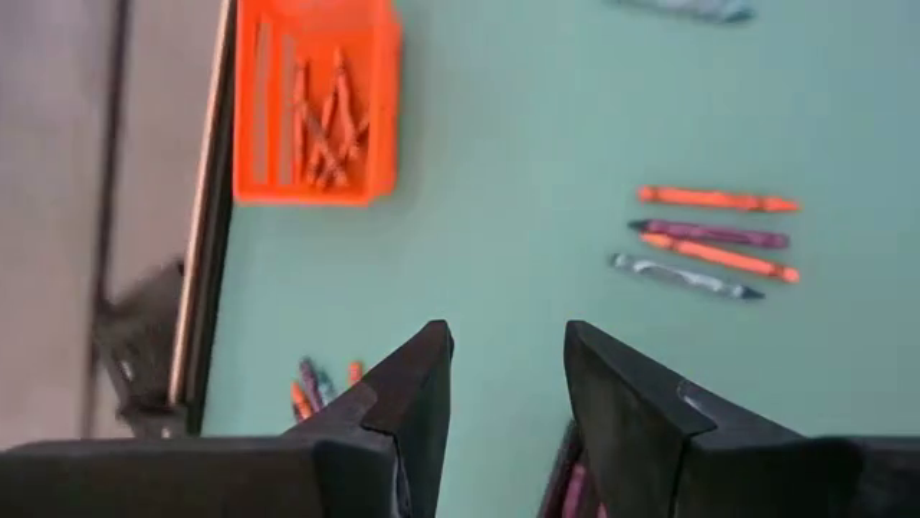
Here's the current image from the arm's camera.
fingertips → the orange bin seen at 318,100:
12.9 inches
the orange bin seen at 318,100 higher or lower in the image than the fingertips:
higher
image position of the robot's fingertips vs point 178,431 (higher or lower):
higher
